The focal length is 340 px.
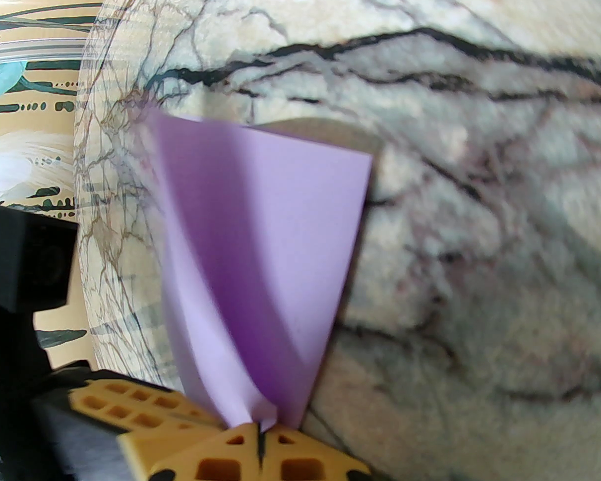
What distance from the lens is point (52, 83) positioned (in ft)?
1.429

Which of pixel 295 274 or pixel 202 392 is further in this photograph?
pixel 202 392

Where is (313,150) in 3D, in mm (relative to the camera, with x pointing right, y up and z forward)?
(3, 19, 70)

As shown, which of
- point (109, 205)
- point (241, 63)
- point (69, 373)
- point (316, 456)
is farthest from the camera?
point (109, 205)

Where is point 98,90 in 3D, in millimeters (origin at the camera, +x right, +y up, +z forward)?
(-197, 153, 260)

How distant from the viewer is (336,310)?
2.83 inches

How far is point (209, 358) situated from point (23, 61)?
2.209 ft

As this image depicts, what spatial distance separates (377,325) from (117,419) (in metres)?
0.093

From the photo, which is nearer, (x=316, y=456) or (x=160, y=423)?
(x=316, y=456)

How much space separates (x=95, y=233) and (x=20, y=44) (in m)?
0.460

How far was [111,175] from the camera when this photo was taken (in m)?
0.220

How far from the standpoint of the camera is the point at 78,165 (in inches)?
15.45

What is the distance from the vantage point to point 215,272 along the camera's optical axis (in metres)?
0.094

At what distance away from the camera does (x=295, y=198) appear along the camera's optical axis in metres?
0.073

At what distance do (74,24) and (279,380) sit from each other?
61.6 cm

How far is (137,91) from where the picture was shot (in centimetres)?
16.1

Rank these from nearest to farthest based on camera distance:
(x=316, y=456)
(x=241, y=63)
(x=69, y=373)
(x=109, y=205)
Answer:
(x=316, y=456) < (x=241, y=63) < (x=69, y=373) < (x=109, y=205)

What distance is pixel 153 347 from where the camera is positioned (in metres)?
0.182

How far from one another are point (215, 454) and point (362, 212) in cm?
6.4

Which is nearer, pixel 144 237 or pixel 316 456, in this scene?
pixel 316 456

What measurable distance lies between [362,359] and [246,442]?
0.037m

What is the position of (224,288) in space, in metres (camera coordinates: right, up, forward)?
(-0.021, -0.013, 0.092)

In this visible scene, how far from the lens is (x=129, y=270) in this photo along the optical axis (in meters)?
0.201
